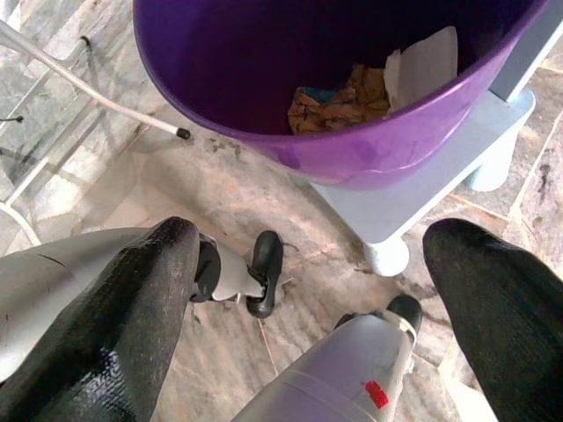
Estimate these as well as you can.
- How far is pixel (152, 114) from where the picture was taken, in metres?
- Estimated at 0.998 metres.
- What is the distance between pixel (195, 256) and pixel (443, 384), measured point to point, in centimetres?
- Somewhere around 69.1 centimetres.
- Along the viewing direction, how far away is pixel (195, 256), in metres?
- Maybe 0.104 metres.
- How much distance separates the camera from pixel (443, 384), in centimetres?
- The depth is 63.7 centimetres.
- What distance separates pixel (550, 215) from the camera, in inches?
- It's about 25.3 inches away.
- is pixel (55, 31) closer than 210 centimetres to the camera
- yes
